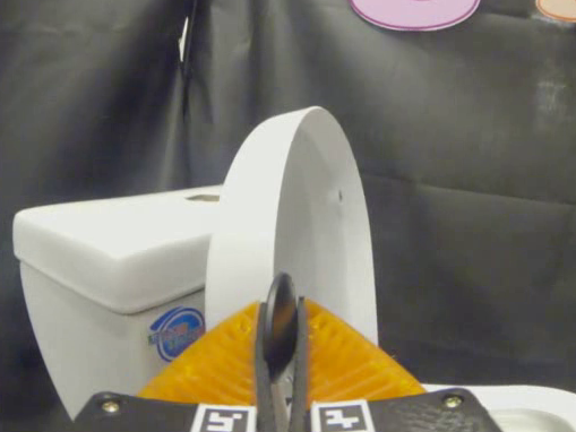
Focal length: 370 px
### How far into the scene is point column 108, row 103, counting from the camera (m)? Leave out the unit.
0.506

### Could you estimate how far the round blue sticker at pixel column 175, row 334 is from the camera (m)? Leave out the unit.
0.196

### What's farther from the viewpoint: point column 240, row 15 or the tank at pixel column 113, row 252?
point column 240, row 15

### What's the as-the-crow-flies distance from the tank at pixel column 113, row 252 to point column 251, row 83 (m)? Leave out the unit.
0.636

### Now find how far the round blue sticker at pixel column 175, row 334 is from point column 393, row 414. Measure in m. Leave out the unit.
0.152

